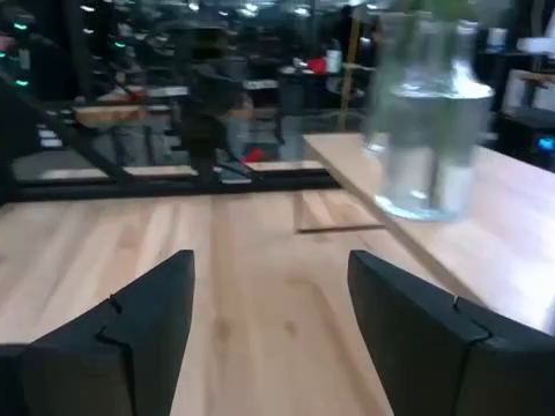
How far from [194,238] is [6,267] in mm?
248

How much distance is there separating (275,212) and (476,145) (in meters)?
0.404

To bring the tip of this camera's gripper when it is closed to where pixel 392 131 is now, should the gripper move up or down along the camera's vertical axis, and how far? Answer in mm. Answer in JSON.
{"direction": "up", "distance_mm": 72}

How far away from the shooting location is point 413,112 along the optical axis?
0.252 m

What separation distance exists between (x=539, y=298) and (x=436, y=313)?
0.162 metres

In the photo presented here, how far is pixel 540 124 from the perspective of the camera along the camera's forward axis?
3.228 m

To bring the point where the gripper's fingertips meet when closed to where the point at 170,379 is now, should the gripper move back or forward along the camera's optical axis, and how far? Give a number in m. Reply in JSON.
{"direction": "back", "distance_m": 0.029}

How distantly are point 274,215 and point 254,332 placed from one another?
0.277 m

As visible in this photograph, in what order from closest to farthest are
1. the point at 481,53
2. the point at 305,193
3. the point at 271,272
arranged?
1. the point at 271,272
2. the point at 305,193
3. the point at 481,53

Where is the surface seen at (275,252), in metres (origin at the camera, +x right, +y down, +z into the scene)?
(-0.003, 0.061, 0.514)

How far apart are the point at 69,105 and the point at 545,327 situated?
6.214 ft

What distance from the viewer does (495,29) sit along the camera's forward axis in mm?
3823

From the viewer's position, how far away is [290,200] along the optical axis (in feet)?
2.244

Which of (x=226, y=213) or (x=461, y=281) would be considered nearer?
(x=461, y=281)

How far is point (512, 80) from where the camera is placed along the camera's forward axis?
11.983 feet

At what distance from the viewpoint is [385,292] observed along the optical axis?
0.288ft

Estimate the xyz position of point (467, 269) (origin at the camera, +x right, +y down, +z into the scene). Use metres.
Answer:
(0.105, 0.034, 0.217)

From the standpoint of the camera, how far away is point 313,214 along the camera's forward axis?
0.627m

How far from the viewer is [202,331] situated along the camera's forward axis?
369 mm

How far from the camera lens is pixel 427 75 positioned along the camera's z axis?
0.834 ft

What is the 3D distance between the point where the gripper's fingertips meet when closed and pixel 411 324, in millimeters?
41

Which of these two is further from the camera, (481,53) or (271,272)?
(481,53)

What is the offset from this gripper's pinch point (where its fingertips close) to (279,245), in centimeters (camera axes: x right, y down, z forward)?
(0.1, 3.5, 42.2)

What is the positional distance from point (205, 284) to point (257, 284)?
0.062m

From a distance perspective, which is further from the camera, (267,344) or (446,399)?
(267,344)

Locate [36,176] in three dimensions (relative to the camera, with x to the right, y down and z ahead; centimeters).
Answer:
(-47.0, -6.2, 68.8)

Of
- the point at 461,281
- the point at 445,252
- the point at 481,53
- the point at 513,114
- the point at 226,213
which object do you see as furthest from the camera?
the point at 481,53
